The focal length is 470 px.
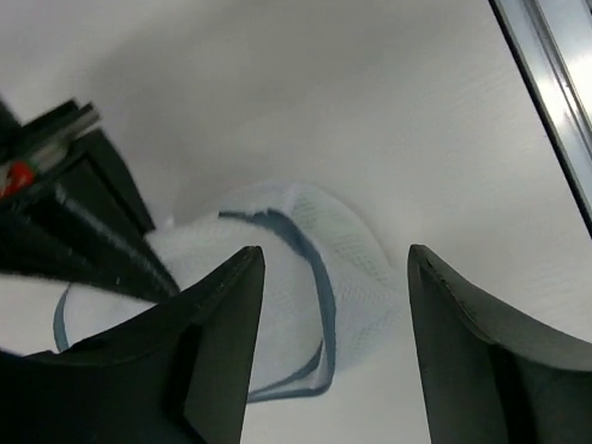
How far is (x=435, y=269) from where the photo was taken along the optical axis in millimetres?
118

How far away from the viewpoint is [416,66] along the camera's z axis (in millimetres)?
288

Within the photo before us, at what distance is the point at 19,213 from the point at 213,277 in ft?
0.41

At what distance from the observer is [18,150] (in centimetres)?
18.2

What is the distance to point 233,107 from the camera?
33.9 centimetres

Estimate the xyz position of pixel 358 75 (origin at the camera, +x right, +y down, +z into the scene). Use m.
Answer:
(0.041, -0.097, 0.302)

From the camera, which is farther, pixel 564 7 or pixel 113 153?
pixel 564 7

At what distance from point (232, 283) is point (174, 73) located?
277 mm

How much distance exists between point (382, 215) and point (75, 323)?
19.7 centimetres

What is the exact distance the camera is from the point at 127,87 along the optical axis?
36.5 cm

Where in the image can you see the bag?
(289, 282)

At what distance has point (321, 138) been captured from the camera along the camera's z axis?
0.32 metres

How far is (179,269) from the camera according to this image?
23.4 cm

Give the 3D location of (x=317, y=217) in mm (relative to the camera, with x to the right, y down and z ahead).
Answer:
(16, -3, 334)

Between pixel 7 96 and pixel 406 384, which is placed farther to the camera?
pixel 7 96

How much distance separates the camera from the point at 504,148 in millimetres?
284

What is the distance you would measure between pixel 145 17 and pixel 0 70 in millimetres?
151

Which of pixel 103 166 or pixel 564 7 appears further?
pixel 564 7
